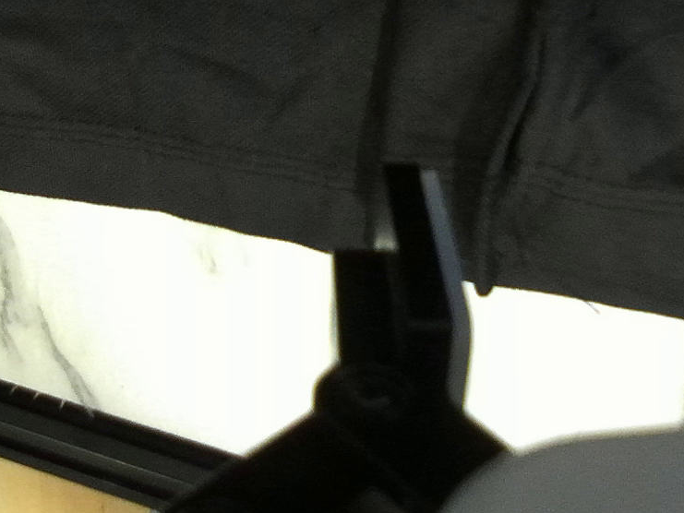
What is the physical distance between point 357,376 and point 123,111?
0.145 metres

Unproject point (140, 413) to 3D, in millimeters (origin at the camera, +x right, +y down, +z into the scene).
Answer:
(-62, 49, 309)

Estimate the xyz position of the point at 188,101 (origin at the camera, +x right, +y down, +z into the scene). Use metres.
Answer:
(-0.035, -0.035, 0.225)

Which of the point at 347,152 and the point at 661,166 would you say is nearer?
the point at 661,166

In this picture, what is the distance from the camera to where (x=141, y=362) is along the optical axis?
0.963ft

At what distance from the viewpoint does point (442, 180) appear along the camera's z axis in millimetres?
218

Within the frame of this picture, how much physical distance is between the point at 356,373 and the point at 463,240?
0.123 m

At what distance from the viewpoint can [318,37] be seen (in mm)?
205

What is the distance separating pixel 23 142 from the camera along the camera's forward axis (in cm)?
24.5

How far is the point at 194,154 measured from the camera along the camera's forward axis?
0.767 feet

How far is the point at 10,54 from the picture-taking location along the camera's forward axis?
0.230m

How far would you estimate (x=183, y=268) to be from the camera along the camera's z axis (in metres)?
0.264

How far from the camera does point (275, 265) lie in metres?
0.253

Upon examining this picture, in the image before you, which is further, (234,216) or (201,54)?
(234,216)

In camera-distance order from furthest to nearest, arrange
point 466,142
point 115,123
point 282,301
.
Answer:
point 282,301 → point 115,123 → point 466,142

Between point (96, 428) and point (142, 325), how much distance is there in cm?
5.2

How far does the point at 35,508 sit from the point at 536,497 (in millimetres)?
343

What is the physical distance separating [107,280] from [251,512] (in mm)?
190

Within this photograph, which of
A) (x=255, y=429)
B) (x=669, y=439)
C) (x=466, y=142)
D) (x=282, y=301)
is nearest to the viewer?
(x=669, y=439)

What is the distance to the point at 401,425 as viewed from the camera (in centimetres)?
10.0

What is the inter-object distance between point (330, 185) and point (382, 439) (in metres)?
0.135

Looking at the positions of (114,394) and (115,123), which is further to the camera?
(114,394)

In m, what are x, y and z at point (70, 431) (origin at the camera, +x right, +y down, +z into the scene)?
(-0.086, 0.055, 0.315)
